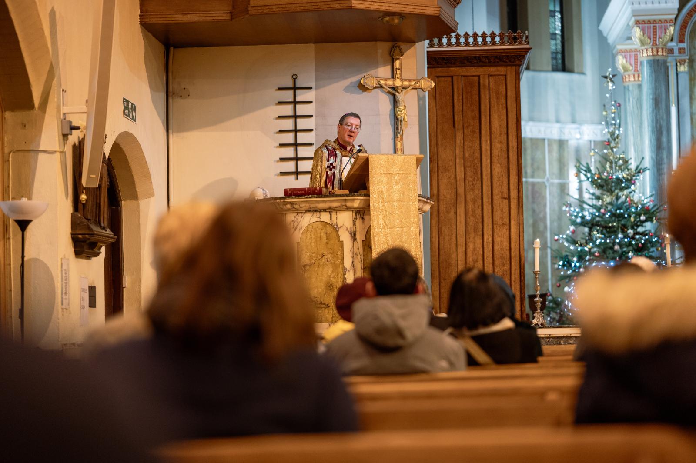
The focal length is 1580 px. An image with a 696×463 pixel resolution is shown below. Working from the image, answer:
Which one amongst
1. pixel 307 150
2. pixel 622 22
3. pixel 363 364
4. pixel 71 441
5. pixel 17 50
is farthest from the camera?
pixel 622 22

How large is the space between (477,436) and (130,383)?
0.87m

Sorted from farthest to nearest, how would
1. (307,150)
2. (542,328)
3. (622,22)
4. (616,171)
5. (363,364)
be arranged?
(622,22)
(616,171)
(307,150)
(542,328)
(363,364)

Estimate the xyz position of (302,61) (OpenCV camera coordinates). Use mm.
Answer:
(-586, -2171, 20181)

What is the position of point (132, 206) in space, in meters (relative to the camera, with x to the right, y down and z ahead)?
(-2.51, -0.29, 18.44)

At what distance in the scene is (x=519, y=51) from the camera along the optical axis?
21.9 meters

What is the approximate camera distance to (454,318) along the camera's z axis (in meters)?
5.79

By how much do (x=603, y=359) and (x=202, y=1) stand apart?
15681mm

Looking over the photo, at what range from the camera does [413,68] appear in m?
20.3

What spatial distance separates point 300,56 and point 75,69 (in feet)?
21.0

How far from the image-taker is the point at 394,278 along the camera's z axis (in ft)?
18.3

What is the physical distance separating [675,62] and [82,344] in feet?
62.6

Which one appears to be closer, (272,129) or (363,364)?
(363,364)

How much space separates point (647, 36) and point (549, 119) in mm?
3667

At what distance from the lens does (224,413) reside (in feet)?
9.58

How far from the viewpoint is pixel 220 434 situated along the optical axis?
2.94m

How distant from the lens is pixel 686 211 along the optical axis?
357 centimetres

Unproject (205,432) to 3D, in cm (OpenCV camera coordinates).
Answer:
(-26, 37, 292)

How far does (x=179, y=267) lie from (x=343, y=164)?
14186 millimetres

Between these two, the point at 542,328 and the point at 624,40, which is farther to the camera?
the point at 624,40

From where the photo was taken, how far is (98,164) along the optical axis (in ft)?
44.6

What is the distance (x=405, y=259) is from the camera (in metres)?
5.64
